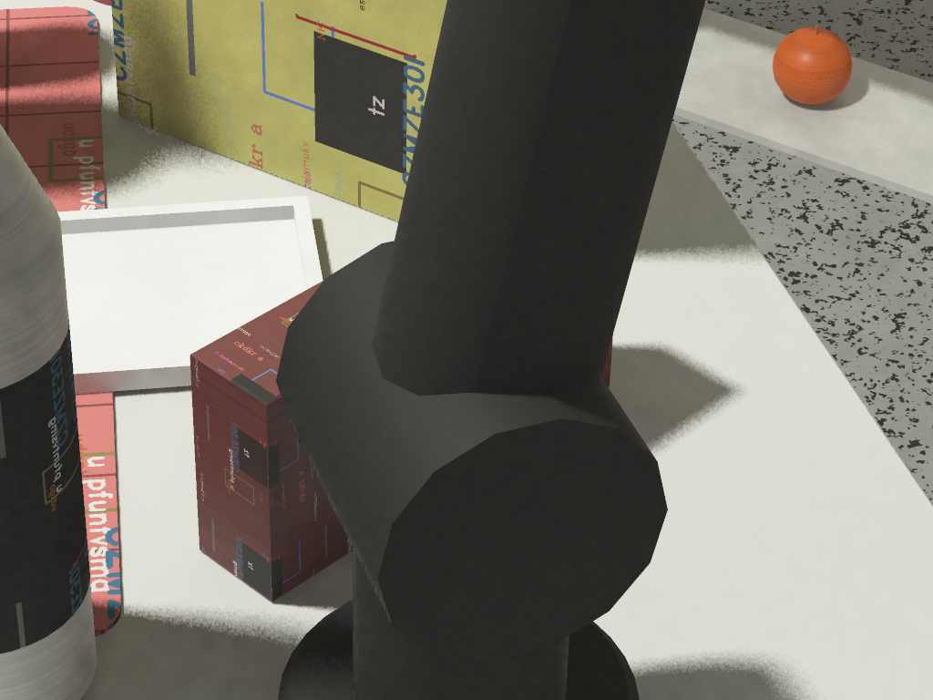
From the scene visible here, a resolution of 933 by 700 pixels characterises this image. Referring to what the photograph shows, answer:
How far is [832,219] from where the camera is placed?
274.3 centimetres

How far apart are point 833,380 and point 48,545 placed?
36.1 cm

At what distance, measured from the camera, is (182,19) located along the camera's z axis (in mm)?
1200

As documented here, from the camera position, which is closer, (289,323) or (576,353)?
(576,353)

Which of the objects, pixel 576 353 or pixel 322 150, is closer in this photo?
pixel 576 353

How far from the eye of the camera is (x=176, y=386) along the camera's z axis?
109.7 centimetres

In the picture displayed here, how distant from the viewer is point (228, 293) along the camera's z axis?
1140 millimetres

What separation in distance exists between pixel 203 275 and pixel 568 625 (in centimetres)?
36.1

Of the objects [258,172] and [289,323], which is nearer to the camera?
[289,323]

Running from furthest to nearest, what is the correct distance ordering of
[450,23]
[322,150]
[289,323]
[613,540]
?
1. [322,150]
2. [289,323]
3. [613,540]
4. [450,23]

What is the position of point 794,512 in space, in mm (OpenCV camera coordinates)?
(126, 62, 1043)

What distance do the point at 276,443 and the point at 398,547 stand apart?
0.554 feet

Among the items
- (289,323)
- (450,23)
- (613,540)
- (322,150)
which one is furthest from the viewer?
(322,150)

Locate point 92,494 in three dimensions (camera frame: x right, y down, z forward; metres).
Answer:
(-0.143, 0.055, 1.040)

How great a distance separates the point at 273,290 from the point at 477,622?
34.7 centimetres

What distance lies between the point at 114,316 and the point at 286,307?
162 mm

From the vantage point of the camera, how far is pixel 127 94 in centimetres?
124.5

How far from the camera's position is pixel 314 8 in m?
1.154

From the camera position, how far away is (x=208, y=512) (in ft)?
3.284

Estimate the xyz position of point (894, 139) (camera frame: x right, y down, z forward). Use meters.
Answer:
(0.448, -0.220, 2.845)

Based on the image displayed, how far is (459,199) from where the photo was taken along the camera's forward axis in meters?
0.768

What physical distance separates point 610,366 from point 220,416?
0.196 meters

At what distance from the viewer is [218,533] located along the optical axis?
100.2 centimetres
